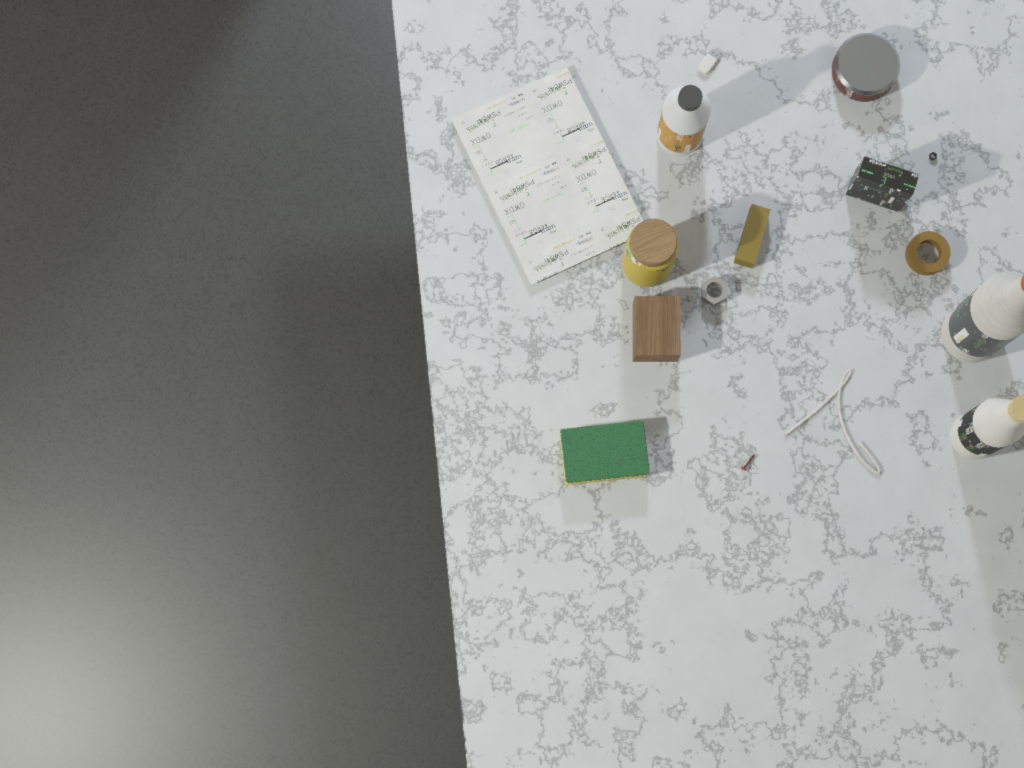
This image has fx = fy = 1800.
the block at 656,328 camera distance = 2.26 metres.
the bottle at 683,120 camera distance = 2.24 metres.
the spot at 481,305 camera distance = 2.32 metres.
the spot at 673,111 camera distance = 2.24 metres.
the spot at 507,126 camera distance = 2.35 metres.
the spot at 979,351 camera distance = 2.24 metres.
the spot at 647,710 camera range = 2.23 metres.
depth at the spot at 888,46 = 2.34 metres.
